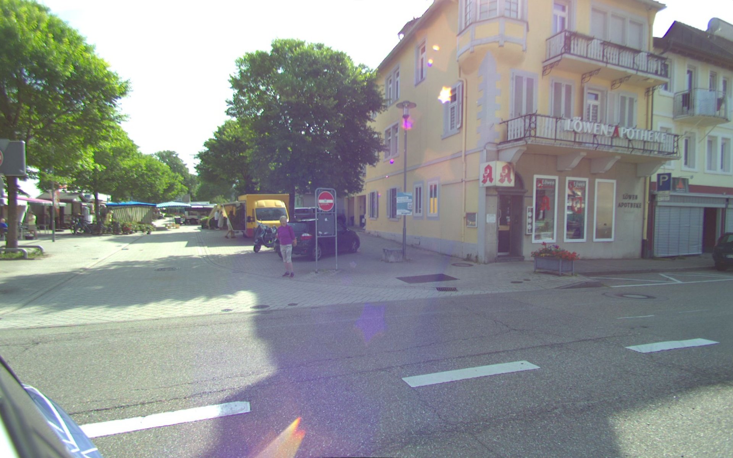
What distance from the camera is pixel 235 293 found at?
9.20m

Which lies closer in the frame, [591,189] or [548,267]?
[548,267]

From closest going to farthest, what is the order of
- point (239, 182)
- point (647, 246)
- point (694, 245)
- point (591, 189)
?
point (591, 189)
point (647, 246)
point (694, 245)
point (239, 182)

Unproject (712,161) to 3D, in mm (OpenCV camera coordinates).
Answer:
(17329, -3169, 18749)

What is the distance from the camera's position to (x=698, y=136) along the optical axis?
1799 centimetres

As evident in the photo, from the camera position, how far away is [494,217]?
13.5 metres

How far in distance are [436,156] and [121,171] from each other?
25256 mm

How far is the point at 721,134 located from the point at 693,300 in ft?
52.7

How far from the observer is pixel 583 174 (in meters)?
15.1

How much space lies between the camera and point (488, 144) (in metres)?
13.4

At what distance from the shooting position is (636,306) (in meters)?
7.55

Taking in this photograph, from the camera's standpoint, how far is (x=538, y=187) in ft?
47.3

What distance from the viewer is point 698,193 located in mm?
18015

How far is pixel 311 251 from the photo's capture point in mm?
13785

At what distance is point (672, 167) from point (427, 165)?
436 inches

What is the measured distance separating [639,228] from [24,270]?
2388cm

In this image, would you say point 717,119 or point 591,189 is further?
point 717,119

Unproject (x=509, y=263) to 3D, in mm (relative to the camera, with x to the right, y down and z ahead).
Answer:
(5372, 1259, 13765)

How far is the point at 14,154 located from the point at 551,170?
58.9ft

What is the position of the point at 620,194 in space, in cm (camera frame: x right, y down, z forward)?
(1093, -136, 1605)

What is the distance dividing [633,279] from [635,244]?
5600mm

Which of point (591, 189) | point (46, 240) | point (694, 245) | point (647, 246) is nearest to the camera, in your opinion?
point (591, 189)

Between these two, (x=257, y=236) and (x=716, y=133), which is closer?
(x=257, y=236)
